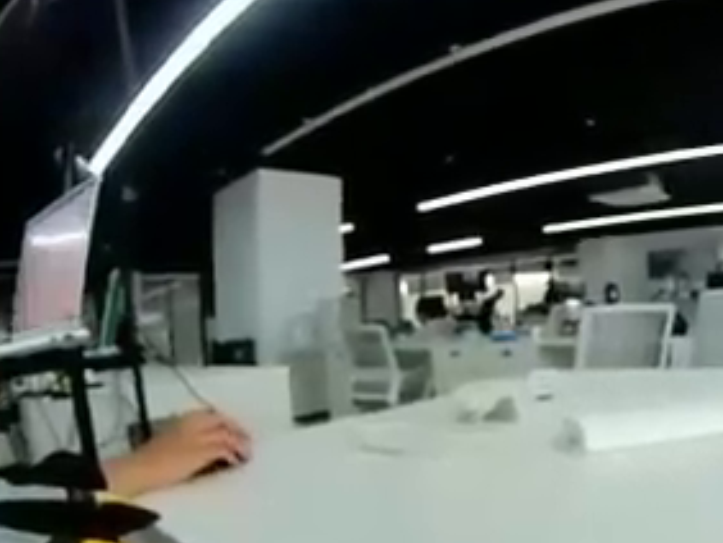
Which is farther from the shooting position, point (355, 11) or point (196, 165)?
point (196, 165)

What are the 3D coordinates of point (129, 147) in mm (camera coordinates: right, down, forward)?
(-2238, -1201, 4713)

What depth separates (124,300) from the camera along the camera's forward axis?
168.1 cm

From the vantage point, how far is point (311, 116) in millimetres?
4435

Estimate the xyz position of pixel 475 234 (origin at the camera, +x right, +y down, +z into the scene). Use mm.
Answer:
(1063, -357, 5063)

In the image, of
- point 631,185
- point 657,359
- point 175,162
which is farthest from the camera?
point 175,162

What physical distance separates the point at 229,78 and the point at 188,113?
0.667 metres

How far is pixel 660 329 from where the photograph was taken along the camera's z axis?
6.379ft

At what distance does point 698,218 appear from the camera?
408.3 cm

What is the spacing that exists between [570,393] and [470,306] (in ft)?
12.503

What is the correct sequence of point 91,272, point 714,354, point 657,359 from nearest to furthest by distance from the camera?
1. point 714,354
2. point 91,272
3. point 657,359

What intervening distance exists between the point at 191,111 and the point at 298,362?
234.5 centimetres

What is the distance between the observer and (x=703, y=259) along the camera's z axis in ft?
13.145

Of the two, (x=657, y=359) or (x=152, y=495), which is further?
(x=657, y=359)

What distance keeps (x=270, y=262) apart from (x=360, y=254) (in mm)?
1109

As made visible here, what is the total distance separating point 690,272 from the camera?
406.9 cm

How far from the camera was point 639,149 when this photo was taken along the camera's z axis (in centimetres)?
431.2

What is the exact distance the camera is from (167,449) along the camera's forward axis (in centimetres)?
57.9

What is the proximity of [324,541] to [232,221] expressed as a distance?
516.0 centimetres

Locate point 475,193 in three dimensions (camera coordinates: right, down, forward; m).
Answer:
(1.047, -0.749, 5.042)

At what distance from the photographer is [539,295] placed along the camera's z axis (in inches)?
181.19

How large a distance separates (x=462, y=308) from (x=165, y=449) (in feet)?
14.107
